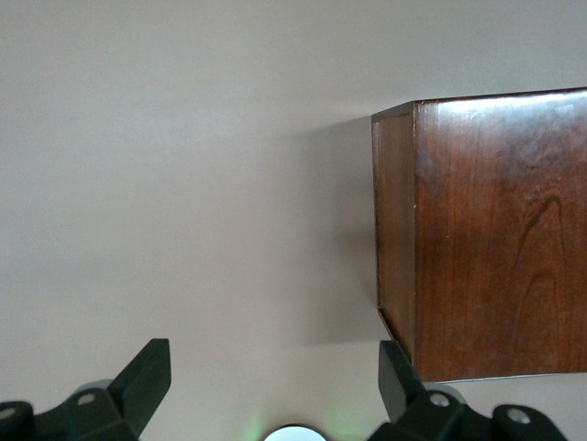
- camera-to-point 289,58 distance: 561 mm
- camera-to-point 262,274 distance: 639 mm
- camera-to-point 522,232 distance: 404 mm
